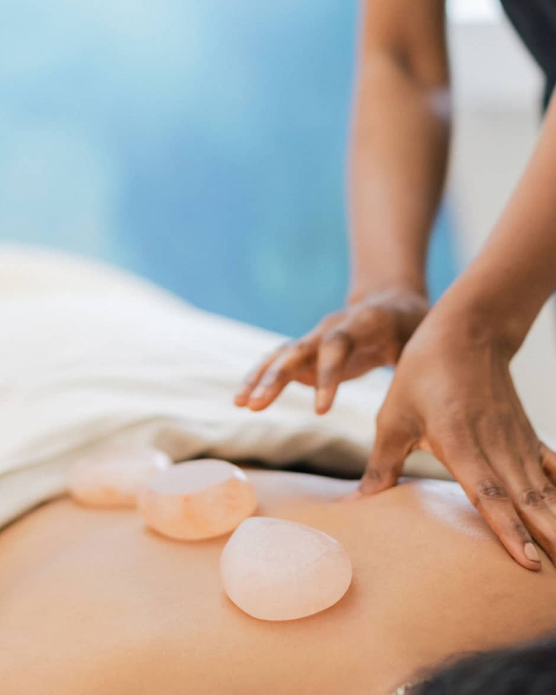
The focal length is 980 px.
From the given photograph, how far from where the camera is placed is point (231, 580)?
71cm

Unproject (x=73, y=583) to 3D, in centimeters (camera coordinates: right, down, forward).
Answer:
(-16, 18, 77)

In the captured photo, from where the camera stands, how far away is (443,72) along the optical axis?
1.44m

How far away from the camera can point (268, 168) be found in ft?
10.6

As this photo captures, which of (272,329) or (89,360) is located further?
(272,329)

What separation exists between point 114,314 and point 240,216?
6.44 feet

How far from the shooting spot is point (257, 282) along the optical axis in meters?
3.29

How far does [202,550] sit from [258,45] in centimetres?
264

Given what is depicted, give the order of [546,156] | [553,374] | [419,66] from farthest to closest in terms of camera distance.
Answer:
[553,374], [419,66], [546,156]

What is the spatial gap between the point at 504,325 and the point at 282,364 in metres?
0.24

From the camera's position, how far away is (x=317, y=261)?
3.29 meters

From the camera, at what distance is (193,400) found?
1.15m

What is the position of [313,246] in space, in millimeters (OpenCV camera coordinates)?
(121, -343, 3286)

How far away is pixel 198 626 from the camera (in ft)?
2.26

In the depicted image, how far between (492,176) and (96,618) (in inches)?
92.3

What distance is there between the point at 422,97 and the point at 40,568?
2.90 feet

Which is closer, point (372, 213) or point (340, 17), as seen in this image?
point (372, 213)

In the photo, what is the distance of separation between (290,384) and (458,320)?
43 cm

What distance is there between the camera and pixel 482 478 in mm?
752

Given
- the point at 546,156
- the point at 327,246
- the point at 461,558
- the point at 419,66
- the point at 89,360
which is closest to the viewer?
the point at 461,558

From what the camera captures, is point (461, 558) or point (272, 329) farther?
point (272, 329)

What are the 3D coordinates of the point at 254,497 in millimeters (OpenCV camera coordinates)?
(-20, 127, 839)

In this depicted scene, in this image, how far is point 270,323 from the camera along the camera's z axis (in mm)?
3330
